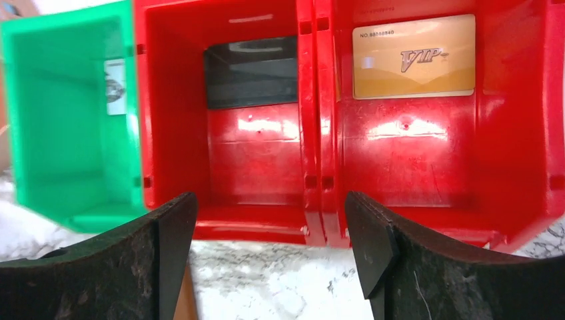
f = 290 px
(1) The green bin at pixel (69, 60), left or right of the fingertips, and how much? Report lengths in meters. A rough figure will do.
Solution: left by 0.18 m
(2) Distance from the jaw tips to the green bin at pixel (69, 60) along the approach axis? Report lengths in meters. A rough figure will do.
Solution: roughly 0.15 m
